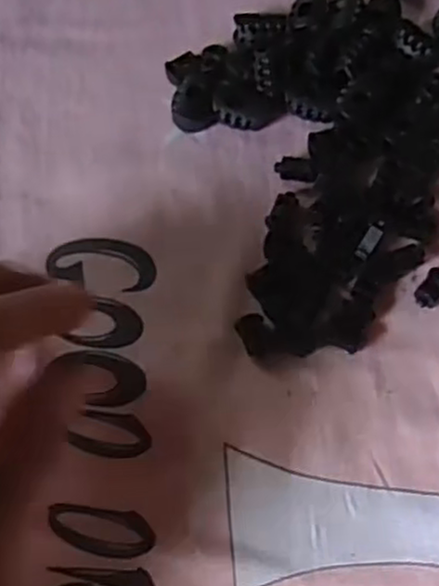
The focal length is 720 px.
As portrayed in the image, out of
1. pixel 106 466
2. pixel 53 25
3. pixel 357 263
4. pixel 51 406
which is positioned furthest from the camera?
pixel 53 25

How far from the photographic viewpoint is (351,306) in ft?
0.856

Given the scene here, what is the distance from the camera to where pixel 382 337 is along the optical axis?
0.264 metres

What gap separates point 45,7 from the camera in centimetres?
31.2

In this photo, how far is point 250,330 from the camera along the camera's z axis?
26.1 cm

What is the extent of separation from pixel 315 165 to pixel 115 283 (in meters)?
0.088

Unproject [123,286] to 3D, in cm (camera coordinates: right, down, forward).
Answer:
(-3.6, -0.2, 26.9)

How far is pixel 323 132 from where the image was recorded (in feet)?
0.941

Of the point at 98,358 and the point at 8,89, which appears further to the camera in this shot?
the point at 8,89

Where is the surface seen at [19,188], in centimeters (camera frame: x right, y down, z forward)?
(-7.8, -4.1, 28.1)

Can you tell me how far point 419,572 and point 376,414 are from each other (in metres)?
0.053

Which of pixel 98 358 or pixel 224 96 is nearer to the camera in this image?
pixel 98 358

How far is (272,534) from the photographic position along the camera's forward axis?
24.0 cm

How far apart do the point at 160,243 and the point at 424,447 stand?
0.396 feet

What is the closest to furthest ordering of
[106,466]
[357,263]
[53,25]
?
1. [106,466]
2. [357,263]
3. [53,25]

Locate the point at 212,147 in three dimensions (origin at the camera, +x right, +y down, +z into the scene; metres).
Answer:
(-0.003, -0.058, 0.292)

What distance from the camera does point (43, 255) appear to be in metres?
0.271

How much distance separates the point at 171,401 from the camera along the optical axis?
254 mm

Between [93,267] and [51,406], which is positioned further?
[93,267]

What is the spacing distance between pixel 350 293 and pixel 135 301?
0.080m

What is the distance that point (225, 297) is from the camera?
0.266 m

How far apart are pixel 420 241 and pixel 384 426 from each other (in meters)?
0.072

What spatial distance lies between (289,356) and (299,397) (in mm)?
15
